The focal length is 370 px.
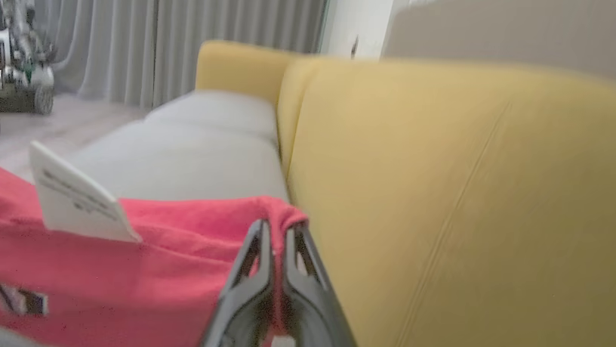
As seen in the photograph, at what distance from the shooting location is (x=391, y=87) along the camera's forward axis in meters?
0.573

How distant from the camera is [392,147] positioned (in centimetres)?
48.3

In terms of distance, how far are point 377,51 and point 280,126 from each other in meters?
0.624

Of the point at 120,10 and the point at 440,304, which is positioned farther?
the point at 120,10

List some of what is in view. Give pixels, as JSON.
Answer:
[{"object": "white tag", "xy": [79, 197]}]

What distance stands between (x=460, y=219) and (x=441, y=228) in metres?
0.021

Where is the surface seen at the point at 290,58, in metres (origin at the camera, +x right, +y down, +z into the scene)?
(-0.126, -0.774, 2.579)

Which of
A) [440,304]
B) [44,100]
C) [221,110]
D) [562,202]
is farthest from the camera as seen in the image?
[44,100]

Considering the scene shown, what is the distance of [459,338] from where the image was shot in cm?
35.0

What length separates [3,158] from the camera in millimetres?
1587

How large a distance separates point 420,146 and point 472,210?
10.6 cm

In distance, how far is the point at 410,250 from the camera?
1.248 feet

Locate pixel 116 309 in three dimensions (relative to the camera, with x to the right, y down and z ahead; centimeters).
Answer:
(-7.5, 5.3, 13.6)

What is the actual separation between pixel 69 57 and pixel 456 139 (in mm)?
3832

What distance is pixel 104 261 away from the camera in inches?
5.64

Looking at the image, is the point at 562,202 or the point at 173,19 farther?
the point at 173,19

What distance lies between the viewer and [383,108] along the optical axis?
0.566 m

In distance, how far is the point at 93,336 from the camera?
14.0 centimetres
